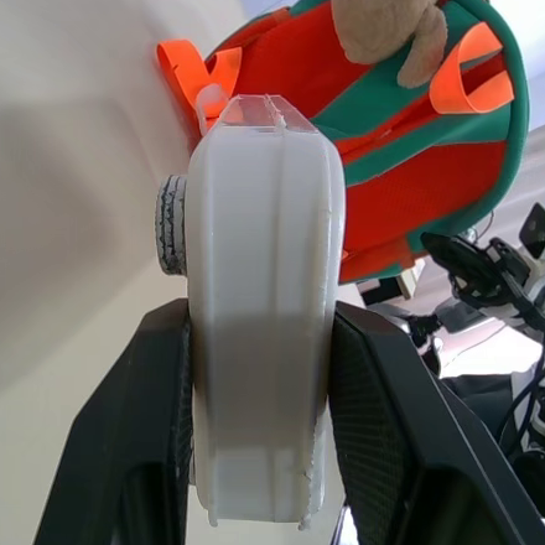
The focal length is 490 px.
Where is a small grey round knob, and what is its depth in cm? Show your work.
Pixel: (171, 238)
Opposite edges: (170, 176), (171, 274)
Size in the image = √((171 - 170)² + (274 - 176)²) = 98 px
Real size ≈ 2.1 cm
Depth = focal length · real size / size in the image = 490 · 2.1 / 98 = 10.5 cm
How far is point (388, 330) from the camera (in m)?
0.079
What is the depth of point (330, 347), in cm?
8.6
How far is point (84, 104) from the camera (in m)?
0.227
